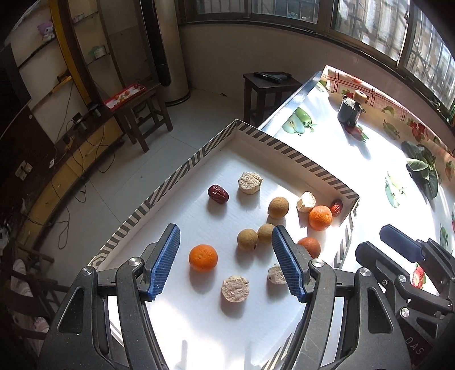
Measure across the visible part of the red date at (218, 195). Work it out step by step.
Actual size ~ 2.8 cm
Endpoints: (209, 187), (226, 201)
Size in the image = sqrt((226 - 209)**2 + (201 - 187)**2) = 22 px
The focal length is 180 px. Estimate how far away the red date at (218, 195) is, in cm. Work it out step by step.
Distance = focal length * actual size / size in the image = 180 * 2.8 / 22 = 22.9 cm
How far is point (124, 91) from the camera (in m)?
1.058
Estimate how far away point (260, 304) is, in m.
0.164
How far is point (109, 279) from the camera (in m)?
0.063
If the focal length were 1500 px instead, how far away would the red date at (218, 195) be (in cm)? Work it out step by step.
Distance = focal length * actual size / size in the image = 1500 * 2.8 / 22 = 190.9 cm
